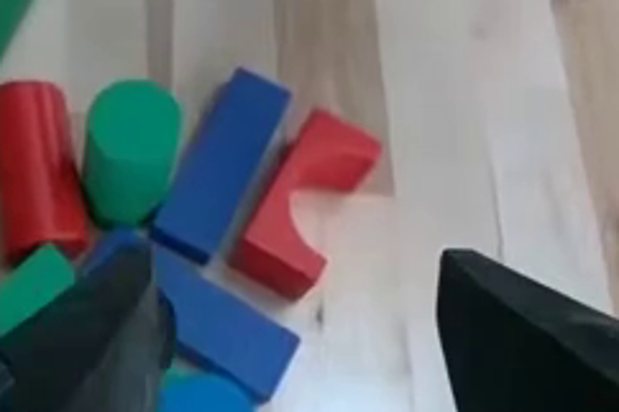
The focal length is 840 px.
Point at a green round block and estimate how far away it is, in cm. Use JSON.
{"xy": [134, 152], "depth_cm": 25.2}
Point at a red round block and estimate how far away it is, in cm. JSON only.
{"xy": [21, 167], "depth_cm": 27.8}
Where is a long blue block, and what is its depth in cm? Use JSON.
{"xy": [218, 165], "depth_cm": 30.5}
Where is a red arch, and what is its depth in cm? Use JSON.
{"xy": [280, 254], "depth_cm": 27.8}
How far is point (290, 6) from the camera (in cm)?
36.1
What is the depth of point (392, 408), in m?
0.29
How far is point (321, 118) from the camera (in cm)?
30.5
